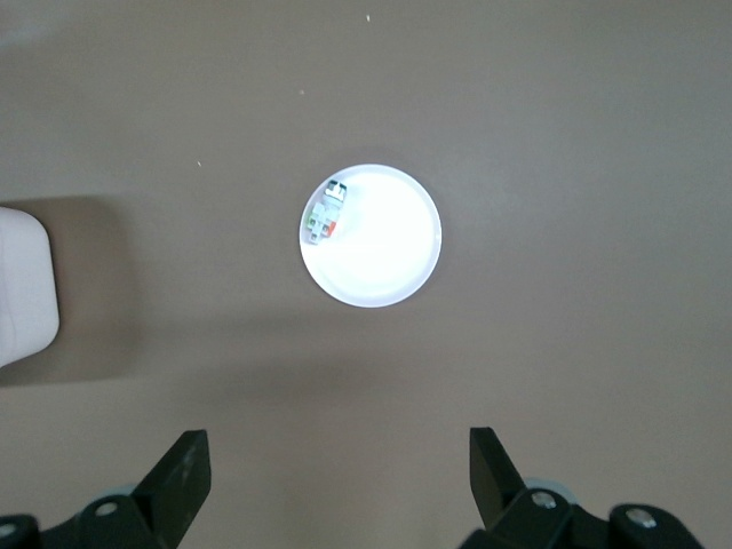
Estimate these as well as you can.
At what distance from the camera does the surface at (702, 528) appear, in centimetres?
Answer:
60.7 centimetres.
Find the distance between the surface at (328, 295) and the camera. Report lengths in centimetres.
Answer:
60.3 centimetres.
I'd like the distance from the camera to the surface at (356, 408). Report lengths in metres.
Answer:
0.613 metres.
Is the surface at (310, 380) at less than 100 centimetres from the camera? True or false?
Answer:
True.
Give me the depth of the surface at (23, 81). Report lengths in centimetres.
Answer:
59.6 centimetres.
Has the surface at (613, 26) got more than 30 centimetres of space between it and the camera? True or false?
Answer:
True.
